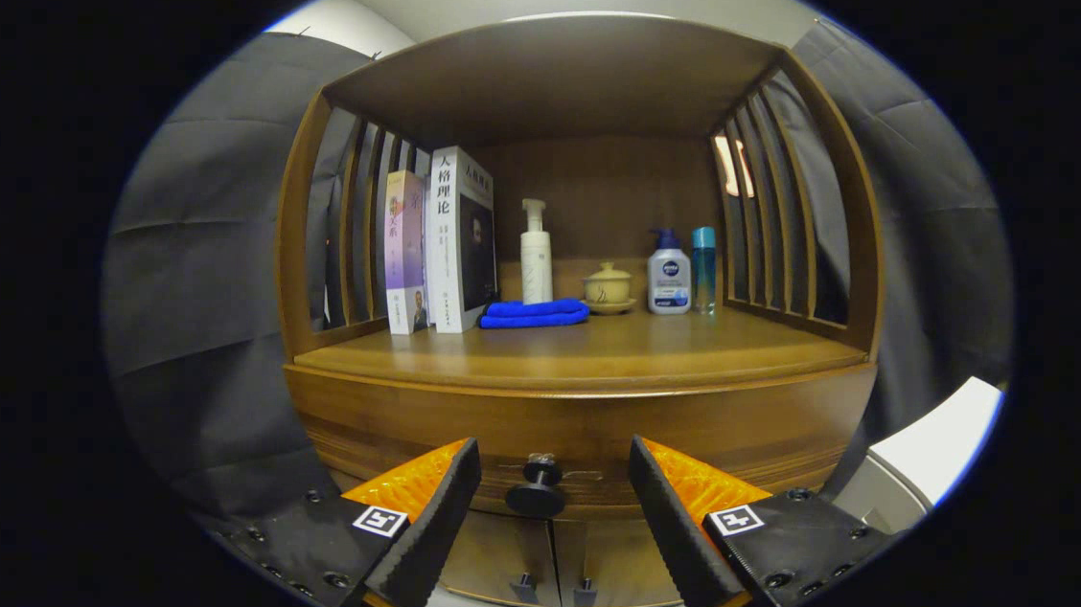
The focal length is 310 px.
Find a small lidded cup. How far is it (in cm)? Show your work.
Location: (608, 286)
Opposite edges: (584, 288), (632, 288)
Size in pixels = 632 - 584 = 48 px
Physical size ≈ 7.1 cm
Distance = focal length · physical size / size in pixels = 310 · 7.1 / 48 = 45.9 cm
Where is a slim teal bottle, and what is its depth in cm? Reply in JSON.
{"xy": [703, 268], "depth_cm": 42.4}
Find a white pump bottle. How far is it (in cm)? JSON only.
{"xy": [536, 254], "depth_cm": 43.1}
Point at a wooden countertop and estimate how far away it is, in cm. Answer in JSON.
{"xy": [591, 350], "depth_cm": 26.4}
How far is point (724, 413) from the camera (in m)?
0.178
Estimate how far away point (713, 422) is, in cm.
17.9
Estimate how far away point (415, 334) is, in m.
0.353
